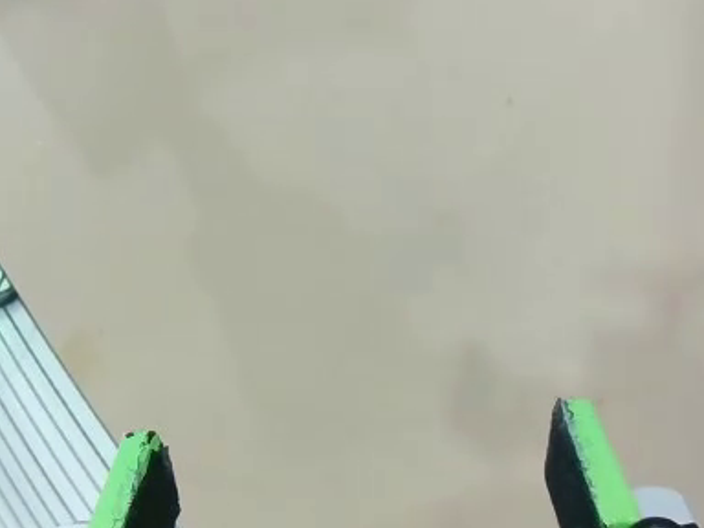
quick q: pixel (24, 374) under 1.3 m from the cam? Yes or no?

yes

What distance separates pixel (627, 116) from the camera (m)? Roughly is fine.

0.41

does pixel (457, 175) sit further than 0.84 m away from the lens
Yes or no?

no

